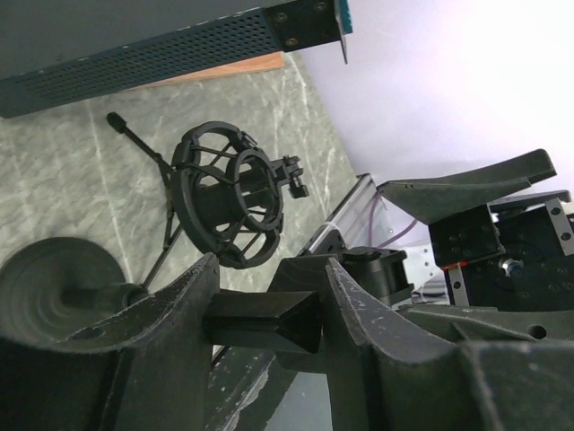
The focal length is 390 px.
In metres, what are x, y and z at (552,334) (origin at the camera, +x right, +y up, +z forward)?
(0.151, -0.068, 0.218)

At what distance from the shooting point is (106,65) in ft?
0.846

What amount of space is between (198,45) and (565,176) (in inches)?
24.37

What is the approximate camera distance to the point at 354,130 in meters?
0.759

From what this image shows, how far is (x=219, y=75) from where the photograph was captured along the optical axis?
531 mm

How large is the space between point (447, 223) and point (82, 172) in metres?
0.340

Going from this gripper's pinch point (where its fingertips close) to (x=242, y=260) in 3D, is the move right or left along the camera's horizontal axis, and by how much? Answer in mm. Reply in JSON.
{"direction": "left", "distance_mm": 21}

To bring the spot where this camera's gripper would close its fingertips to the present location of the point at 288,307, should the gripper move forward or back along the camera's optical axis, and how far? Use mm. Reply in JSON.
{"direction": "back", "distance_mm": 30}

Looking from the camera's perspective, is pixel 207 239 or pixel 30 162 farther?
pixel 30 162

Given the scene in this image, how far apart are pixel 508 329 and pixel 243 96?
462 millimetres

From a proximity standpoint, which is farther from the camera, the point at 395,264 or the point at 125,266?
the point at 395,264

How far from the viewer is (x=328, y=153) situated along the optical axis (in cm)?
71.1

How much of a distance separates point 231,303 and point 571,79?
0.634m

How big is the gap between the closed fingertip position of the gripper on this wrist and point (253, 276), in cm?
38.1

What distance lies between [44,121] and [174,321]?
0.357 meters

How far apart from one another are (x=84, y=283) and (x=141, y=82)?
0.188 m

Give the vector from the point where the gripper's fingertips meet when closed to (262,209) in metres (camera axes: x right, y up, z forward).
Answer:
(-0.011, 0.022, 0.114)

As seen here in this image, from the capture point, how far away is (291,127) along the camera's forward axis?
64.3 centimetres

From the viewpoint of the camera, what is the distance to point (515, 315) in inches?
8.92

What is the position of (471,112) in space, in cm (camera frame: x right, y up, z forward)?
(30.3, 16.9, 63.3)

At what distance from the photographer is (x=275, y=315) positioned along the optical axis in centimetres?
11.6

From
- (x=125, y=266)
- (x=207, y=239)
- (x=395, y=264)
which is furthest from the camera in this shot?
(x=395, y=264)

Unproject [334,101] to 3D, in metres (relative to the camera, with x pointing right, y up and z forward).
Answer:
(0.091, 0.221, 0.750)

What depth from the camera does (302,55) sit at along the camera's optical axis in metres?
0.727

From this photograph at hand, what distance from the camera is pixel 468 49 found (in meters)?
0.589

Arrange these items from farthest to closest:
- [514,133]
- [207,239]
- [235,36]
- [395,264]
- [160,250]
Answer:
[514,133] > [395,264] > [160,250] > [235,36] > [207,239]
